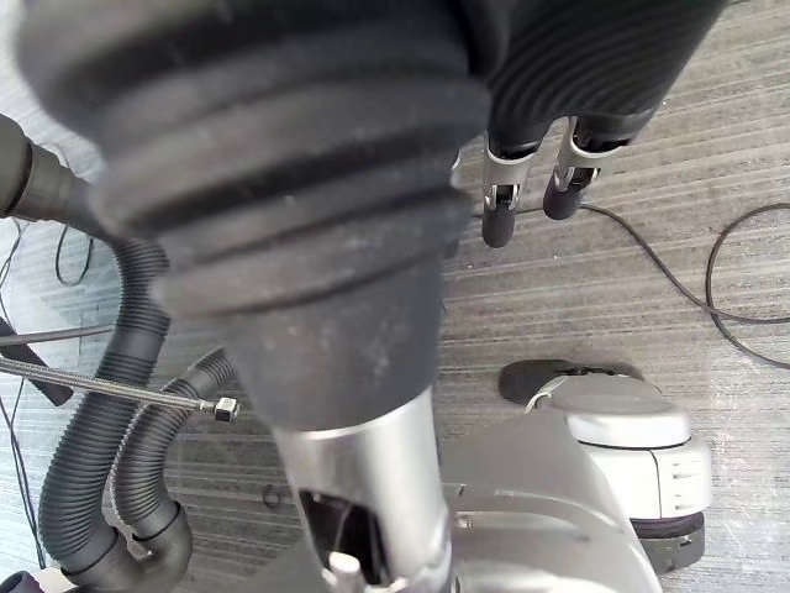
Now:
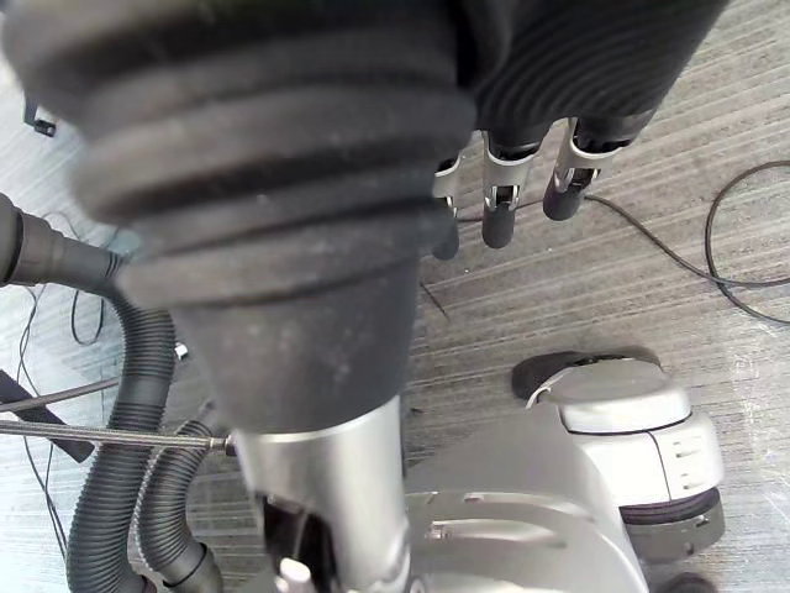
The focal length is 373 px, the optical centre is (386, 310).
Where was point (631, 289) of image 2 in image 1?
[628, 308]
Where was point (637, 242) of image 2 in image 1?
[641, 263]
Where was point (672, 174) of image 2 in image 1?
[685, 201]
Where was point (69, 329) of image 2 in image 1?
[53, 266]
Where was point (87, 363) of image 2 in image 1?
[67, 304]
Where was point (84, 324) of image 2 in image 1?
[69, 263]
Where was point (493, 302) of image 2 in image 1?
[491, 301]
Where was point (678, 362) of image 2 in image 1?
[662, 384]
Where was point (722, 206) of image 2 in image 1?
[728, 240]
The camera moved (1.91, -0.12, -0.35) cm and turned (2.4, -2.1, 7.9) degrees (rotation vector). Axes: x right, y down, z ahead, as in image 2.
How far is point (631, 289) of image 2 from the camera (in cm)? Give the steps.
Same point in image 1: (628, 308)
Lens distortion: small
With the camera's turn undone = (628, 308) rotated by (-2.4, 2.1, -7.9) degrees = (646, 289)
Shift in x = 646 - 631 = 15 px
Pixels from centre = 646 - 386 = 260 px
Depth = (focal length · move right - pixels from centre · move ahead) / shift = (373 · 1.91 - 260 · (-0.35)) / 15 = (712.43 - (-91)) / 15 = 803.43 / 15 = 53.6 cm
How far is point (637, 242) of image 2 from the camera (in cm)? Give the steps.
Same point in image 1: (641, 263)
Lens distortion: small
With the camera's turn undone = (641, 263) rotated by (-2.4, 2.1, -7.9) degrees = (652, 242)
Shift in x = 652 - 637 = 15 px
Pixels from centre = 652 - 386 = 266 px
Depth = (focal length · move right - pixels from centre · move ahead) / shift = (373 · 1.91 - 266 · (-0.35)) / 15 = (712.43 - (-93.1)) / 15 = 805.53 / 15 = 53.7 cm
